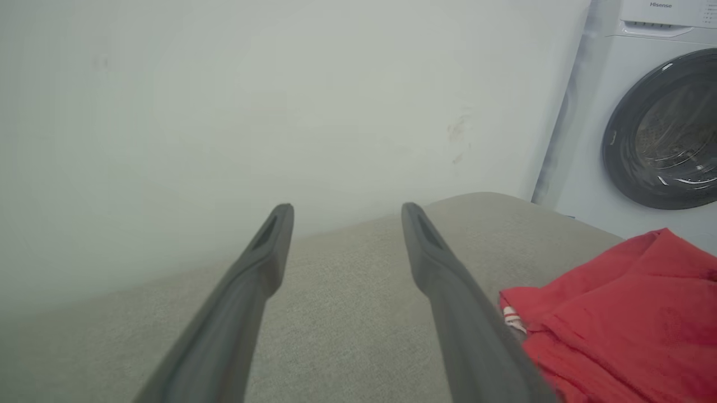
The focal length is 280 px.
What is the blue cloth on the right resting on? The cloth is red, not blue, and it rests on a grey surface.
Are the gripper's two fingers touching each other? No, there is a clear gap between the two fingers.
Which is farther from the spot the photo was taken from, the washing machine at <660, 129> or pixel <296, 310>? washing machine at <660, 129>
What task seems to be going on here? Handling laundry
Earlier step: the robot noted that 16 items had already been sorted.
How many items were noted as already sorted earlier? It was noted that 16 items had already been sorted.
